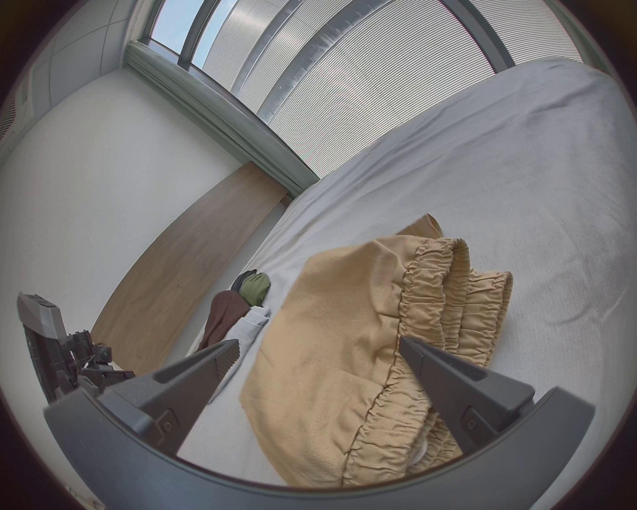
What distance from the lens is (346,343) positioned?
0.423 feet

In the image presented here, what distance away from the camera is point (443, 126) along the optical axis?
1.043 ft

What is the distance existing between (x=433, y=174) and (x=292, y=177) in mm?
1104

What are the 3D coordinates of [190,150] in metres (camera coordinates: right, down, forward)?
(-0.917, -0.757, 0.943)

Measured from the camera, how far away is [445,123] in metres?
0.319

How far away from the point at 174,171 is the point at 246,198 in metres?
0.533

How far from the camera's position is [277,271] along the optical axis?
18.41 inches

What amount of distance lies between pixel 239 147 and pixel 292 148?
1.308ft

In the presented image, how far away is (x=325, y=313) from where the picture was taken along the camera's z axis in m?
0.167

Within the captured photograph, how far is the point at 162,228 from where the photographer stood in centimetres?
74.9

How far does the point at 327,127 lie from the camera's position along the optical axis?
94.1 centimetres

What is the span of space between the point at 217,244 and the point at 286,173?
26.89 inches

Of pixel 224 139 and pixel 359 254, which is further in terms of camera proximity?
pixel 224 139

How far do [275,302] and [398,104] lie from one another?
112.9 cm

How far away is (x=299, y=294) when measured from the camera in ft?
0.745

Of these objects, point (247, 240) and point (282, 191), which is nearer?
point (247, 240)

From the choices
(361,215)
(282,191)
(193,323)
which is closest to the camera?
(361,215)

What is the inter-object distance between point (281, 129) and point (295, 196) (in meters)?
0.509

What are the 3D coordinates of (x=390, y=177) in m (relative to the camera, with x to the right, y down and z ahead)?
(0.158, -0.170, 0.339)

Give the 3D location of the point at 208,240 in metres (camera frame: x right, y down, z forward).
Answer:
(-0.610, -0.083, 0.866)

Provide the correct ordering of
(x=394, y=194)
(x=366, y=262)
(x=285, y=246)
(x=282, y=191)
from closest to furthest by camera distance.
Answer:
(x=366, y=262)
(x=394, y=194)
(x=285, y=246)
(x=282, y=191)

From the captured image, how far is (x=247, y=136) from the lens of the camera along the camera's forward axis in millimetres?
980

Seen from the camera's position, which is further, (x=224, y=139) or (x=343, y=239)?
(x=224, y=139)
